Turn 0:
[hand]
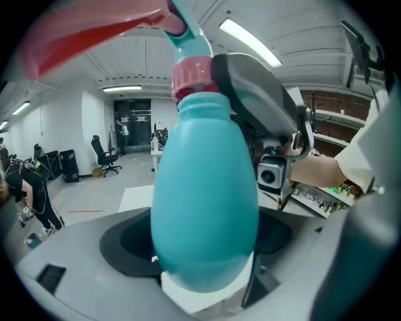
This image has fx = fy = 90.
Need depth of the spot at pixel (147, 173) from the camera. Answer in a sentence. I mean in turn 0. Judging by eye, the spot at pixel (147, 173) is 253.5 centimeters from the camera.
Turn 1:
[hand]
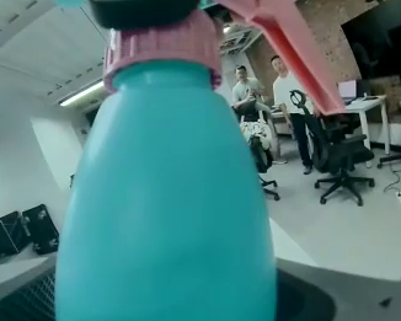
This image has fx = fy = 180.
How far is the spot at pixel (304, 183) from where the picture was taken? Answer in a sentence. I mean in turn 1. The range from the camera to the spot at pixel (304, 183) is 252.6 centimeters.
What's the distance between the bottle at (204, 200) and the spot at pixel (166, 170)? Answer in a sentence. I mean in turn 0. Taking depth into account, the bottle at (204, 200) and the spot at pixel (166, 170) are 3.2 centimeters apart.
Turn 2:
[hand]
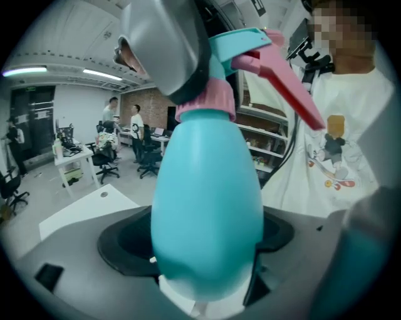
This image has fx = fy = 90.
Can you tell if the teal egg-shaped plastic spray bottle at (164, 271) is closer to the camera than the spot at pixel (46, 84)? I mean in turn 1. Yep.
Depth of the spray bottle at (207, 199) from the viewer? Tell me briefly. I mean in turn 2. The depth of the spray bottle at (207, 199) is 4.5 centimeters.
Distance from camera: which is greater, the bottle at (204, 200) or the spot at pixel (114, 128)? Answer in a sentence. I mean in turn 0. Given the bottle at (204, 200) and the spot at pixel (114, 128), the farther one from the lens is the spot at pixel (114, 128).
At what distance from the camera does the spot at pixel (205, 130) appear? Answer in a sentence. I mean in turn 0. From the lens, the spot at pixel (205, 130) is about 6.1 centimeters away.
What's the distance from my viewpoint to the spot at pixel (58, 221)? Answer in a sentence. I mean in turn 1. From where the picture was taken, the spot at pixel (58, 221) is about 263.0 centimeters away.
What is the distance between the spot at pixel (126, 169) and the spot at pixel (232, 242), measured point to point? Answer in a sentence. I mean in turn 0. Between the spot at pixel (126, 169) and the spot at pixel (232, 242), the distance is 346.9 centimeters.
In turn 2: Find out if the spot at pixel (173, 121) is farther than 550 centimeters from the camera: Nope.
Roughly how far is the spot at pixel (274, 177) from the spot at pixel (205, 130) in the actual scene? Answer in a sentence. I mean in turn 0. The actual distance between the spot at pixel (274, 177) and the spot at pixel (205, 130) is close to 9.7 centimeters.
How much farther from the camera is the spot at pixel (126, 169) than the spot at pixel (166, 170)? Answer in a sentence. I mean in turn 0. From the viewpoint, the spot at pixel (126, 169) is farther than the spot at pixel (166, 170) by approximately 252.3 centimeters.
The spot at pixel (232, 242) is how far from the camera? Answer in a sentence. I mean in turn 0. Relative to the camera, the spot at pixel (232, 242) sits at a depth of 5.1 centimeters.
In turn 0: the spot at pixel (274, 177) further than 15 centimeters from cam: Nope.
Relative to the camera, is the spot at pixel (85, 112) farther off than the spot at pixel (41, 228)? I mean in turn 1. Yep.
